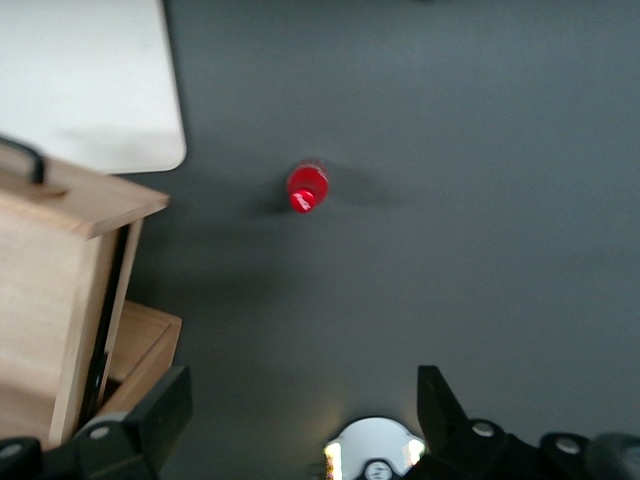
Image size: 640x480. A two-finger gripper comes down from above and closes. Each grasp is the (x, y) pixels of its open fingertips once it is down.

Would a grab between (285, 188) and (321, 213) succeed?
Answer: Yes

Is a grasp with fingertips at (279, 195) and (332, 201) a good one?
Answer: Yes

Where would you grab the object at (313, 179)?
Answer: [[281, 194], [329, 189]]

